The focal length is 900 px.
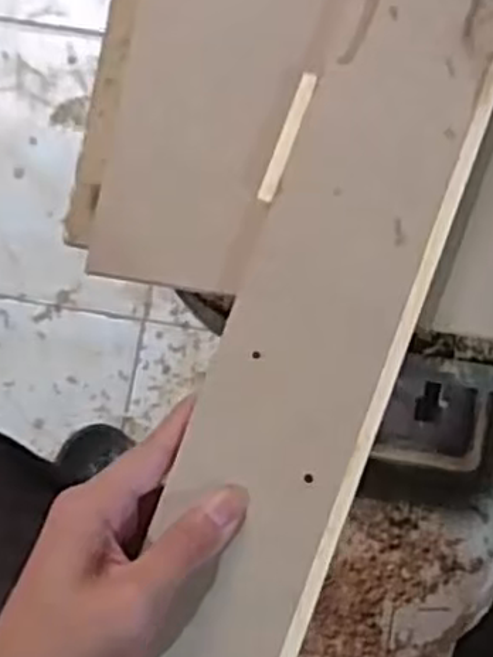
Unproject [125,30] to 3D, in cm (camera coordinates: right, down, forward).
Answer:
(-5.3, -12.9, 42.4)

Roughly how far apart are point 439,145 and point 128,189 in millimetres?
133

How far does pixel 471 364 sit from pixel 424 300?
0.050 m

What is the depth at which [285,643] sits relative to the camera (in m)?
0.336

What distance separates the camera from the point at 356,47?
0.399 m

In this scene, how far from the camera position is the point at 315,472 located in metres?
0.353

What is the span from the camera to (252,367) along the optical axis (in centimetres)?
36.6

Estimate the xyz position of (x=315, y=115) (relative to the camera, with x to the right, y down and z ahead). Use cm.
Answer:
(2.9, -8.7, 39.1)

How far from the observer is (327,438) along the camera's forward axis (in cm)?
35.6

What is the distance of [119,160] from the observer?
16.02 inches

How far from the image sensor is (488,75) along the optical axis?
393 mm

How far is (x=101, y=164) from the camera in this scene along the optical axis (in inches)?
16.18

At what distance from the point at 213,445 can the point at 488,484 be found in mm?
592

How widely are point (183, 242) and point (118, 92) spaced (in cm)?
7.5

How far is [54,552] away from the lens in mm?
330

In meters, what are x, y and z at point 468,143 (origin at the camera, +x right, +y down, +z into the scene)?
(0.092, -0.075, 0.385)

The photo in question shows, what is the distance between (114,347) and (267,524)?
59.4cm
